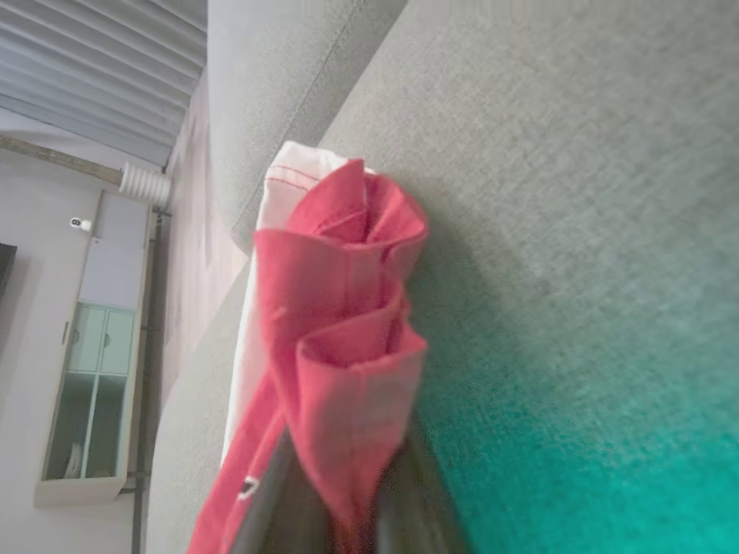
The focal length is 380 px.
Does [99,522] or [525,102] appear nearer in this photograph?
[525,102]

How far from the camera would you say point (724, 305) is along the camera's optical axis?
6.3 cm

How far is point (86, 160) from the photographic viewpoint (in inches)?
114.78

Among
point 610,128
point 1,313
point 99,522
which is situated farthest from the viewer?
point 1,313

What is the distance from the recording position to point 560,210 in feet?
0.297

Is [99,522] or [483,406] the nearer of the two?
[483,406]

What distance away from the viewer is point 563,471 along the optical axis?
7.5 cm

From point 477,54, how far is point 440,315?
86mm

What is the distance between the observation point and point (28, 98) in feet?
9.771

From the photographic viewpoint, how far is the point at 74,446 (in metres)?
1.651

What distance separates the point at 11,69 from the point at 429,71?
13.586 ft

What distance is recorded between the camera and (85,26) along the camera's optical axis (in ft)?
9.061

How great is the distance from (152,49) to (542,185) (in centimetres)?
381.4

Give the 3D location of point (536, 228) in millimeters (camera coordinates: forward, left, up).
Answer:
(94, -40, 12)

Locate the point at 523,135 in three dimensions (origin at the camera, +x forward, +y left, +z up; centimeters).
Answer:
(10.4, -4.0, 3.7)

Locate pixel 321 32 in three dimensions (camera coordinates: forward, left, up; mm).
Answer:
(353, 43, 219)

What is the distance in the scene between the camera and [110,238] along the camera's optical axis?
7.938ft

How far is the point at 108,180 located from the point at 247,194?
10.620 feet

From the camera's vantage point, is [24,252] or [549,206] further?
[24,252]

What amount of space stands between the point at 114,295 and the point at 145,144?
6.454 ft

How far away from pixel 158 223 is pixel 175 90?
1.181m

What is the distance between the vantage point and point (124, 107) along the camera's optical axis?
10.635 feet

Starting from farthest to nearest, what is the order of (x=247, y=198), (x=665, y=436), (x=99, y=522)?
(x=99, y=522), (x=247, y=198), (x=665, y=436)
